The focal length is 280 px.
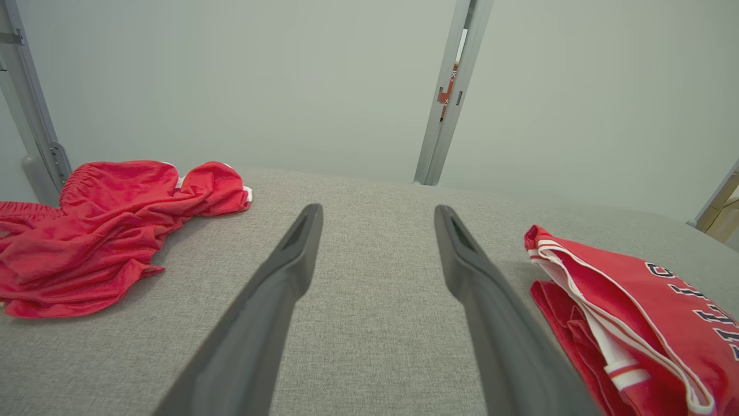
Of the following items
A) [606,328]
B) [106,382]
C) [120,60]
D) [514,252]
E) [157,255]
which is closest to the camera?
[106,382]

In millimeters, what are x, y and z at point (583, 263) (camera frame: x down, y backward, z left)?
(57, -253, -195)

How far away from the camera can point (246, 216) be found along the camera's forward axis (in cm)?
33.3

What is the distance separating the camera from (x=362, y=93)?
70.1 cm

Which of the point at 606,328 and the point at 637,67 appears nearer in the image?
the point at 606,328

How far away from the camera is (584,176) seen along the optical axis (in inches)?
32.91

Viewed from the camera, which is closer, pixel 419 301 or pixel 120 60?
pixel 419 301

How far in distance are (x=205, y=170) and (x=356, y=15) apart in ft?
1.65

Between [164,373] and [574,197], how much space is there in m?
1.04

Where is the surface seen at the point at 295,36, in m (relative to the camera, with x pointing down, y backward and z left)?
(-0.372, -0.635, 0.166)

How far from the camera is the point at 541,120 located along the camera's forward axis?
29.51 inches

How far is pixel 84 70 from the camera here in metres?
0.64

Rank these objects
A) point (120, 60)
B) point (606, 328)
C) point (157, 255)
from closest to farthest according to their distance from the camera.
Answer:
point (606, 328)
point (157, 255)
point (120, 60)

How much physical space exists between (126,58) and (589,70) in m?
1.13

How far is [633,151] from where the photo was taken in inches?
31.62

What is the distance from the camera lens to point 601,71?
0.69 meters

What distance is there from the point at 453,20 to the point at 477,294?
72.8 centimetres

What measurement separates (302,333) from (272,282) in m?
0.17

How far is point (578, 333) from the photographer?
0.24m

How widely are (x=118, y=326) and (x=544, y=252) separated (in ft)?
1.16

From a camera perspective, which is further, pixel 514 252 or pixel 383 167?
pixel 383 167

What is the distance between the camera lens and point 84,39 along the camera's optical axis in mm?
609

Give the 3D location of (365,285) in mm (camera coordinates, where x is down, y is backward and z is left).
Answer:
(80, -265, 4)
